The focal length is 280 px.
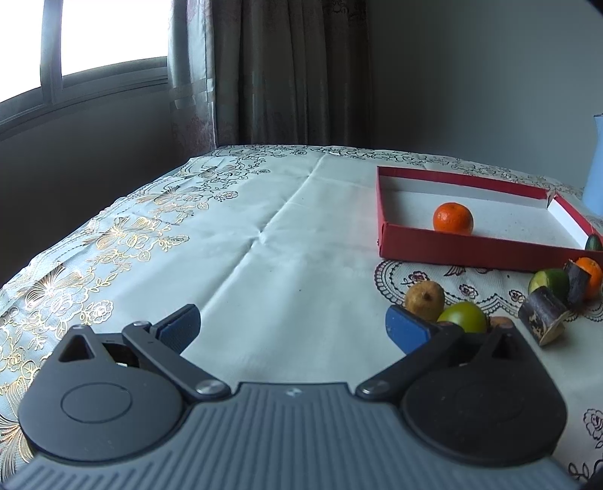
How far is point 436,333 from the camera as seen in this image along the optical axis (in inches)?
3.47

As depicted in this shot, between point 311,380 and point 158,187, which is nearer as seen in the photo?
point 311,380

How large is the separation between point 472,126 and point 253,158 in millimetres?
952

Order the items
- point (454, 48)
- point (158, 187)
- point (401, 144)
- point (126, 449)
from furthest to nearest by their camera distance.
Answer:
point (401, 144) → point (454, 48) → point (158, 187) → point (126, 449)

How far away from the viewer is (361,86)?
1.16 metres

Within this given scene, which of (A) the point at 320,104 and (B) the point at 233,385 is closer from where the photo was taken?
(B) the point at 233,385

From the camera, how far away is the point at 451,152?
1034mm

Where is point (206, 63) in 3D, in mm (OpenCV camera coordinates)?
(-227, -455, 603)

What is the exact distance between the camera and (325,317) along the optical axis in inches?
7.36

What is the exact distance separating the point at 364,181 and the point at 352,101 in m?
0.92

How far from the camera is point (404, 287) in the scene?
0.694ft

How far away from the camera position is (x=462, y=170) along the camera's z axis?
0.48 m

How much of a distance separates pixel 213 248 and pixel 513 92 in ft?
3.93

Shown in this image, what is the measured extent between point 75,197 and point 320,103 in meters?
0.86

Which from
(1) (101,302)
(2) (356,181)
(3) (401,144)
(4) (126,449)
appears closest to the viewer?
(4) (126,449)

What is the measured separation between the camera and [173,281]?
224 millimetres

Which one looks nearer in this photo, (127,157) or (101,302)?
(101,302)

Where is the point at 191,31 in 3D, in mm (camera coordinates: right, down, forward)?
(-279, -566, 575)

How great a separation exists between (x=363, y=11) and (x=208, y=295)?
1.40 meters

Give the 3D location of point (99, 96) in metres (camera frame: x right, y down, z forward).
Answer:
(-0.539, -0.394, 0.567)

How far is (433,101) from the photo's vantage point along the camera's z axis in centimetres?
99.4

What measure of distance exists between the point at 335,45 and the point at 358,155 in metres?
0.76

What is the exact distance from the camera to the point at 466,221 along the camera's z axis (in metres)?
0.24
